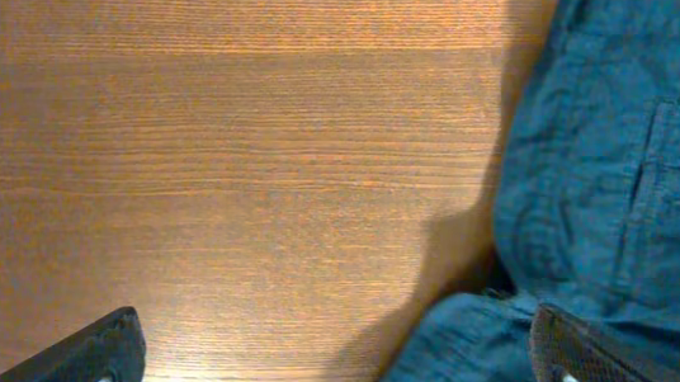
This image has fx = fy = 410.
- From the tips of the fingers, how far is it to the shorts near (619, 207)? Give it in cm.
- I estimate 29.7 centimeters.
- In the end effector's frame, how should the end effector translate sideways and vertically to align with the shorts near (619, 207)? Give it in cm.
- Move 20.9 centimeters to the right and 7.9 centimeters down.
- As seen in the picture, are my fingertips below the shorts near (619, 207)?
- Yes.
